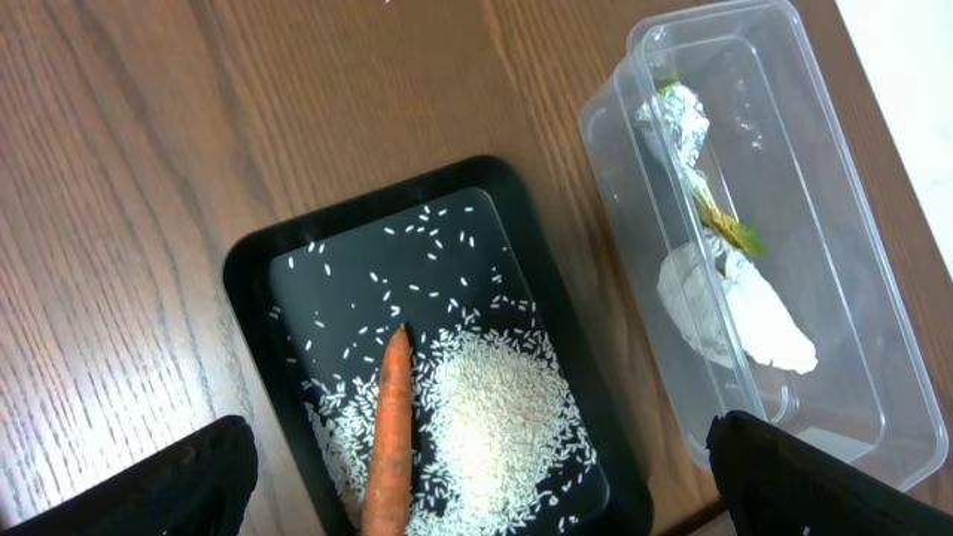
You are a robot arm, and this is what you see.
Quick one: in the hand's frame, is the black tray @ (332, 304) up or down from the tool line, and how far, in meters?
down: 0.084
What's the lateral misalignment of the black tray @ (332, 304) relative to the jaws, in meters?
left: 0.093
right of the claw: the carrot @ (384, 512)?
No
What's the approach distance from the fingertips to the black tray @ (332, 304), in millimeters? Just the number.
195
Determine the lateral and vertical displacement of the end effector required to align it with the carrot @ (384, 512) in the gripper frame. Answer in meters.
left: 0.054; down: 0.179
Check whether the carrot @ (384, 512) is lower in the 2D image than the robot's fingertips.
Yes
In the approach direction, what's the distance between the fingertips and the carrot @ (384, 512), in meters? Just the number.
0.118
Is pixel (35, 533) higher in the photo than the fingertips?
No
